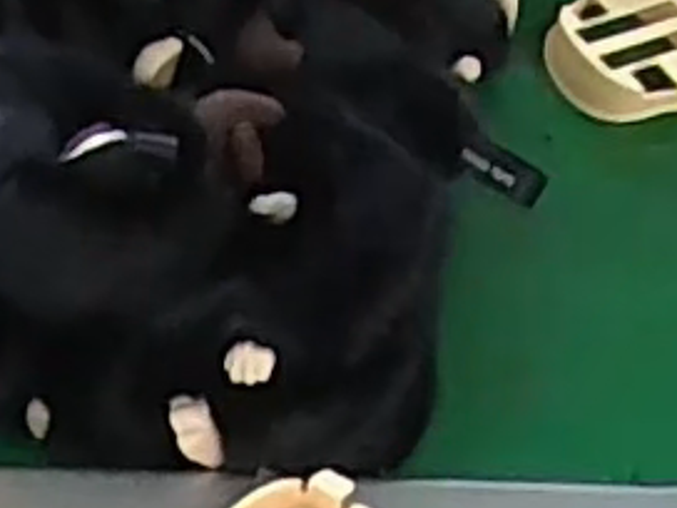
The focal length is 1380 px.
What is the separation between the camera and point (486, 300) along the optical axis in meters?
0.426

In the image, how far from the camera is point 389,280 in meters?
0.364

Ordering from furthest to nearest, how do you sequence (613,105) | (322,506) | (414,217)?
(613,105), (414,217), (322,506)

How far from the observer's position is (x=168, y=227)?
34.2 cm

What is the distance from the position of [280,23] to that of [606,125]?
0.128 metres

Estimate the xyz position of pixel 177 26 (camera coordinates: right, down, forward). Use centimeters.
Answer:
(-4.8, -6.8, 41.0)

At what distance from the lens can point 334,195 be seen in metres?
0.374

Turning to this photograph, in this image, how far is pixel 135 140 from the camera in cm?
33.6

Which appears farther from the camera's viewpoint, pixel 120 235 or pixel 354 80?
pixel 354 80

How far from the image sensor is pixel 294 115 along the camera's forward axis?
0.409 metres

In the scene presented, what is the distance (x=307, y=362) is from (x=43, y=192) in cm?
7.9

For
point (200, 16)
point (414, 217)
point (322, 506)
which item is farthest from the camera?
point (200, 16)

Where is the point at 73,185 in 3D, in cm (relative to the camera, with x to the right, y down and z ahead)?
(-6.4, -1.6, 32.8)

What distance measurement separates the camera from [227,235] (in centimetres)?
36.5

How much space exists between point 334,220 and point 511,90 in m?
0.135

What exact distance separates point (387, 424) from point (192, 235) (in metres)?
0.070

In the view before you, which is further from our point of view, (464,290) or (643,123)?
(643,123)

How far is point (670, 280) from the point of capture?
44.2 centimetres

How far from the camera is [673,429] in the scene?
41.3 cm

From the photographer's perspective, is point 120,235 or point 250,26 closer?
point 120,235

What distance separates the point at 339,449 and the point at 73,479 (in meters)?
0.069

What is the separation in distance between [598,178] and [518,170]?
0.232ft

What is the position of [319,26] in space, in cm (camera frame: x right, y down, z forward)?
(-0.6, -6.8, 41.4)
